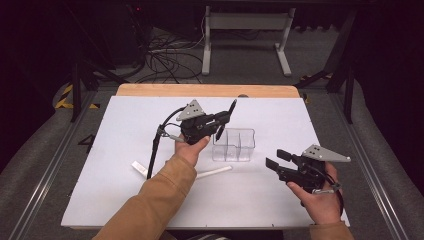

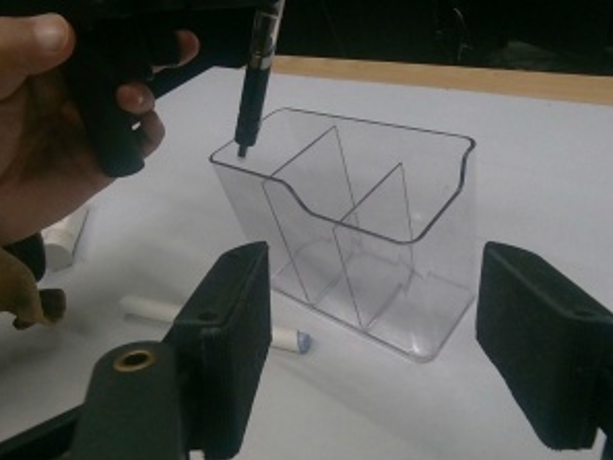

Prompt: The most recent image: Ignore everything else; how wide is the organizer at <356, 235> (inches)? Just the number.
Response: 5.2

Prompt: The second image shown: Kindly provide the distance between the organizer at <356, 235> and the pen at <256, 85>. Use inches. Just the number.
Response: 3.3

